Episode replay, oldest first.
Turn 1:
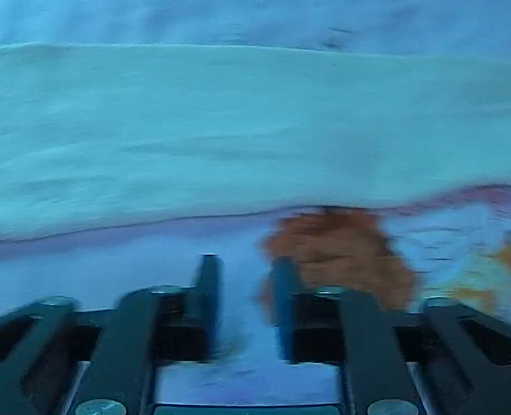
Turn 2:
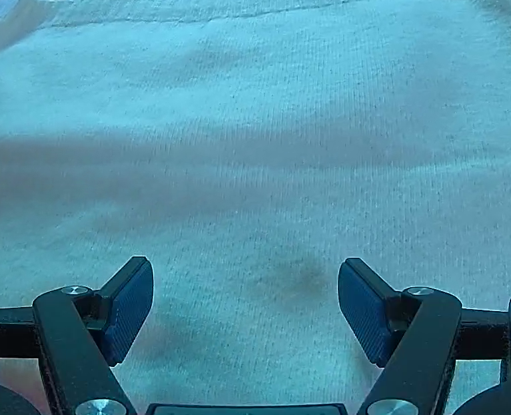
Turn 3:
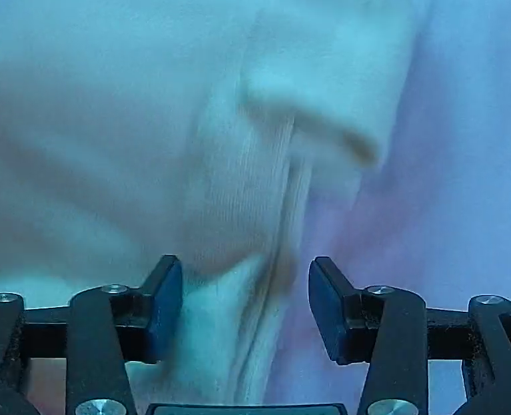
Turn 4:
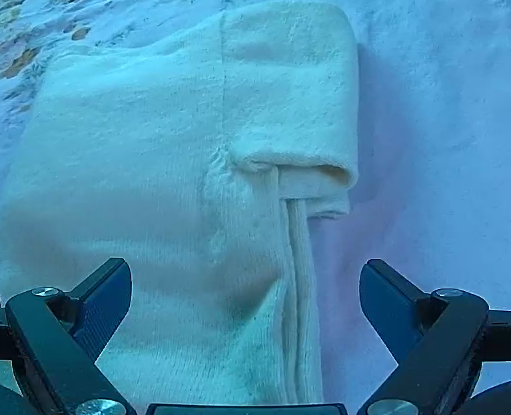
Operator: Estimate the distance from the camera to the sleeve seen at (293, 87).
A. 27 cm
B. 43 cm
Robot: A
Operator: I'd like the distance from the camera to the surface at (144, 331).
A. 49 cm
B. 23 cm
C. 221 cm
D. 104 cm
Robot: B
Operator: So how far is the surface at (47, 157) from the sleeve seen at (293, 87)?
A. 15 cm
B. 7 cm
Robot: A
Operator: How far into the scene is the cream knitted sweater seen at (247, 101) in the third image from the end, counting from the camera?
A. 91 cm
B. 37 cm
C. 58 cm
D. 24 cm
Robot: D
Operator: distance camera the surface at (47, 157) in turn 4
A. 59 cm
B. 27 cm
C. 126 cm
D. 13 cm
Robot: B
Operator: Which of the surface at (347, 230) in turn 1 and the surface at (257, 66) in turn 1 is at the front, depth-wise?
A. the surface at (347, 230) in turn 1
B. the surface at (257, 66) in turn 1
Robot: A
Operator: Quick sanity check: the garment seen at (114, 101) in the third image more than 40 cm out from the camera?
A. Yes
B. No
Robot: B
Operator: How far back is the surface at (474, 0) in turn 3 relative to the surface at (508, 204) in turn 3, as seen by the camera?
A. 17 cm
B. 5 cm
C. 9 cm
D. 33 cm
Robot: C
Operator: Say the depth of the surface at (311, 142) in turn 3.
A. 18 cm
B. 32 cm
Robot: A
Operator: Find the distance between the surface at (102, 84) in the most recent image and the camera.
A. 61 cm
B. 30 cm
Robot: B
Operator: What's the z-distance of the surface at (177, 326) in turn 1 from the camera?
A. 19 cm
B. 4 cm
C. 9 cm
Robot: C
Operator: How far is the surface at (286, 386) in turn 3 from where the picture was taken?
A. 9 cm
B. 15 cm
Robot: B
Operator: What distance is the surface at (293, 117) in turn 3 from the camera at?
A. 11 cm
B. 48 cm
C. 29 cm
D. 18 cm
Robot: D
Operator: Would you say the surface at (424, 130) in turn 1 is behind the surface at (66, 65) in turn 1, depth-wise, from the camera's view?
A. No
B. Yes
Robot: A
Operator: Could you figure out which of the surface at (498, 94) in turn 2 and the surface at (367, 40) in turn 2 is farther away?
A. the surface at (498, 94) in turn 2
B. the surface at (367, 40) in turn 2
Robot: B
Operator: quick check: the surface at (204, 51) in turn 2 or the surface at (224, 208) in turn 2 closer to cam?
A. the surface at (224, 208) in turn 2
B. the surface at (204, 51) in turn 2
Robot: A
